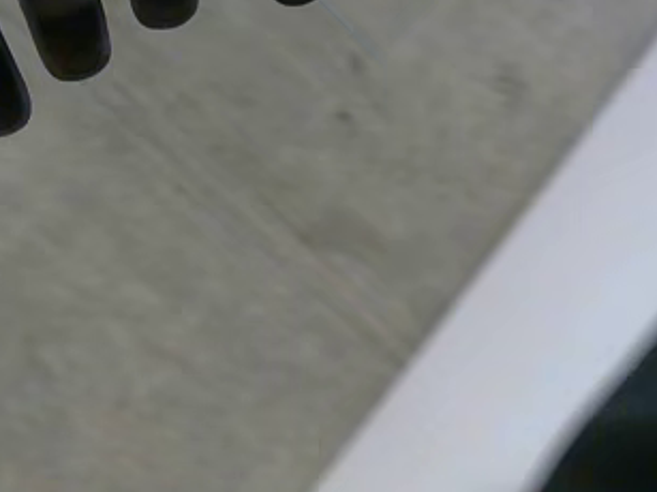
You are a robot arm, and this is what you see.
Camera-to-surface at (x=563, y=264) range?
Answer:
19.8 inches.
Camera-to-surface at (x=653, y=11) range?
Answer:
27.6 inches.
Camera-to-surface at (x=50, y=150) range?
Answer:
21.6 inches.
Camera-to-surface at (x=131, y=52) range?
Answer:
22.5 inches.
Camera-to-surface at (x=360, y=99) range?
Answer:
24.3 inches.
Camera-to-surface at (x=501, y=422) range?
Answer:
16.4 inches.
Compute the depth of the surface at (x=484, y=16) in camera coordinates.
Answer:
25.8 inches.
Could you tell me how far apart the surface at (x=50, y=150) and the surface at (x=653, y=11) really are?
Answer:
19.2 inches.
